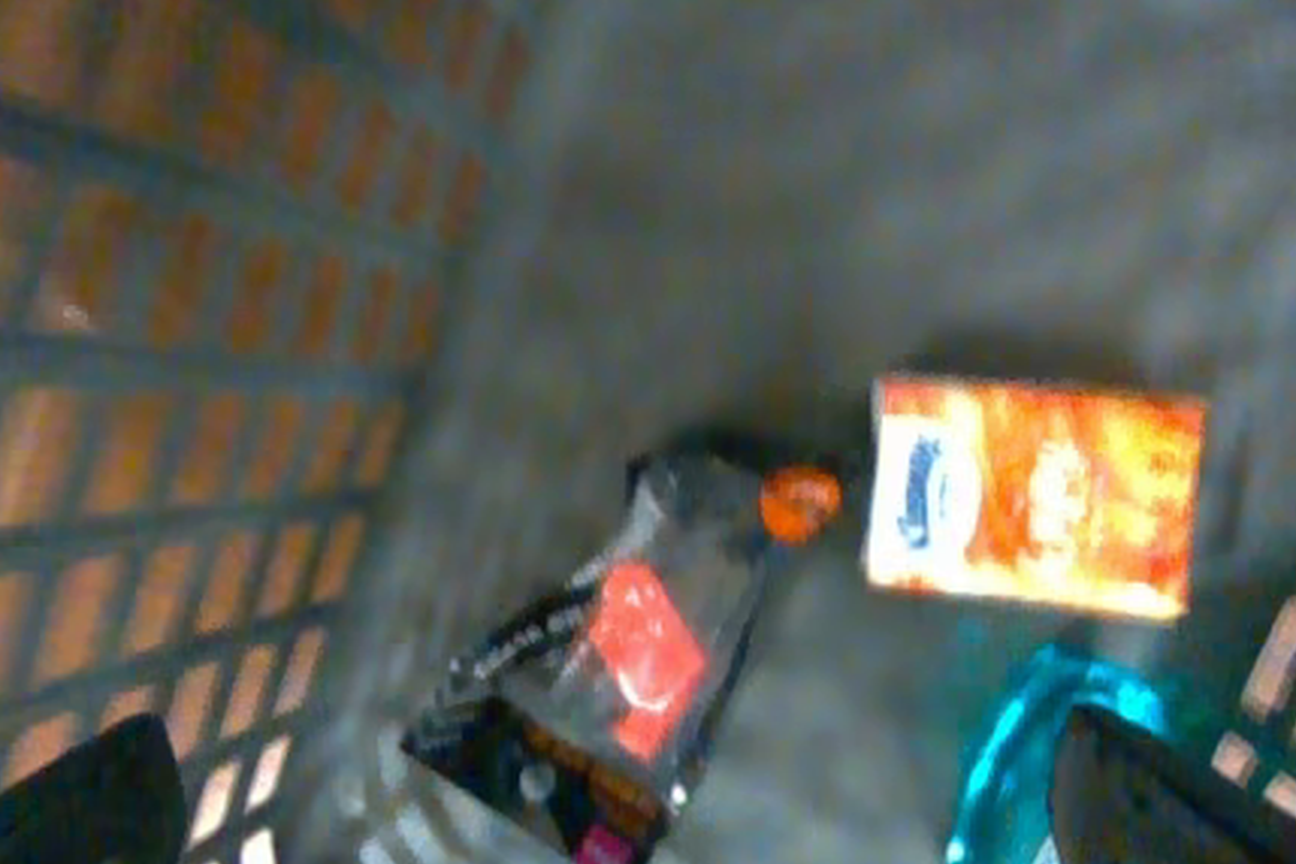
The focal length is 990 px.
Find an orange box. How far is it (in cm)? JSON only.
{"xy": [1040, 487], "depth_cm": 23.3}
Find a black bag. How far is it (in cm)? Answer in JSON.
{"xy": [605, 663], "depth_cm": 26.0}
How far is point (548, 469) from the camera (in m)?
0.289
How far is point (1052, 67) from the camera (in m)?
0.254
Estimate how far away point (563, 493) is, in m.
0.289
